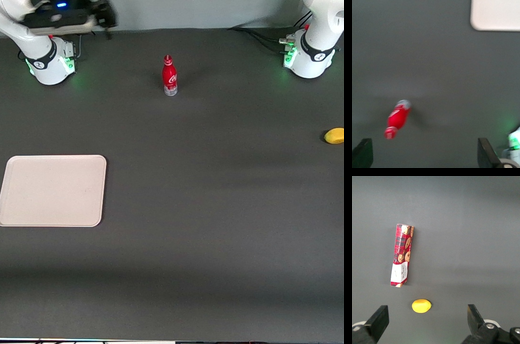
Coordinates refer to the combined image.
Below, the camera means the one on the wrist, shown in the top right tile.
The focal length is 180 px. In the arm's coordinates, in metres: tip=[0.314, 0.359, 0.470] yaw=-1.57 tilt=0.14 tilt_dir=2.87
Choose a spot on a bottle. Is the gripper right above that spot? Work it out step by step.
Bottle: pixel (398, 119)
Going straight down, the gripper lands at: (437, 59)
Error right in the image ≈ -0.119 m
Error up in the image ≈ -0.163 m
Image right, in the arm's axes = (cos(yaw), sin(yaw)) = (cos(-1.57), sin(-1.57)) = (0.001, -1.000)
Image up, in the arm's axes = (-sin(yaw), cos(yaw)) = (1.000, 0.001)
Move = error right · image right + error up · image up = -0.119 · (0.001, -1.000) + (-0.163) · (1.000, 0.001) = (-0.163, 0.119) m
New position = tip + move = (0.314, 0.359) + (-0.163, 0.119) = (0.151, 0.478) m
Distance to move = √((-0.163)² + 0.119²) = 0.202 m
Lined up (within 0.02 m)? 0.202 ≥ 0.02, so no
